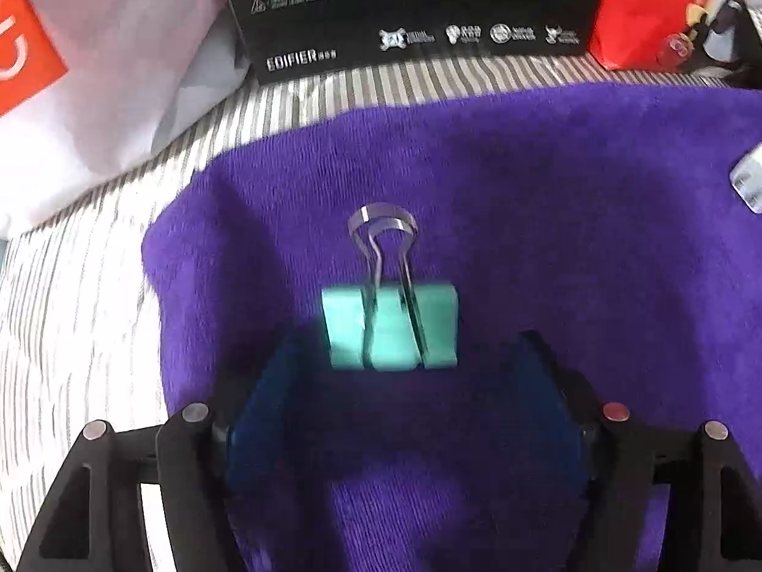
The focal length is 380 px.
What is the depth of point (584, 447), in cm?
6.4
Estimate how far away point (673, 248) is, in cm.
13.7
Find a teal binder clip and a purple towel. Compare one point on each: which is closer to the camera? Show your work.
Teal binder clip: at (403, 326), depth ≈ 11.4 cm
Purple towel: at (586, 215), depth ≈ 14.5 cm
Compare the depths: 11.4 < 14.5
Closer to the camera: teal binder clip
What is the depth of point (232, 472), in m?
0.06
